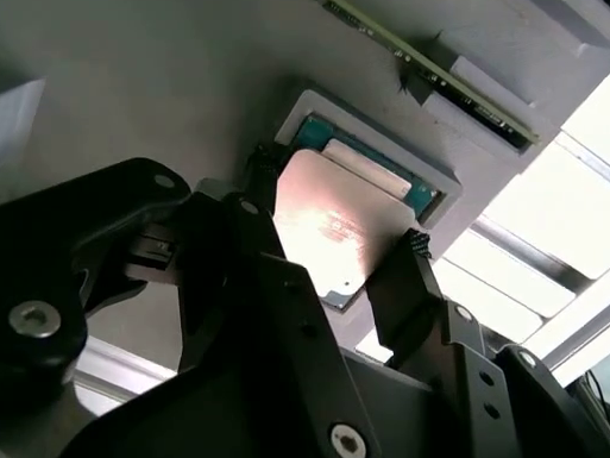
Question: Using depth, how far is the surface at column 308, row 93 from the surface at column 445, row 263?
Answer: 0.089 m

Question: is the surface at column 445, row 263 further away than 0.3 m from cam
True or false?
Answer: false

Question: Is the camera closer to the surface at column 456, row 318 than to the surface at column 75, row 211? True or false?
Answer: false

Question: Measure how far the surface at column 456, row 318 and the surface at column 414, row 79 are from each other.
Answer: 0.067 m

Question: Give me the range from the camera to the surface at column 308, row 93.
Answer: 0.131 m

